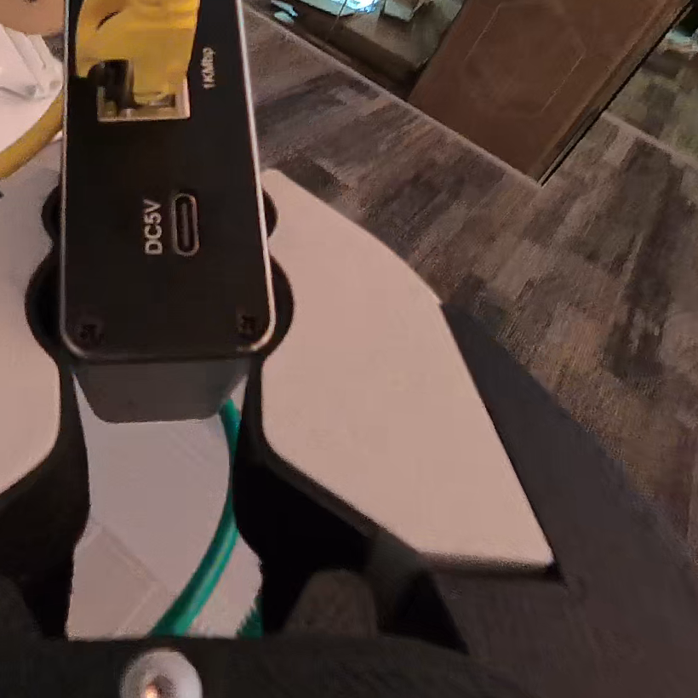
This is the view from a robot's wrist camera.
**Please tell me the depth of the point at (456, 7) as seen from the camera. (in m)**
3.255m

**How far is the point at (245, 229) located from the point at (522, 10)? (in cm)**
266.0cm

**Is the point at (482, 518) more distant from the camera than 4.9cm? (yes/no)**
yes

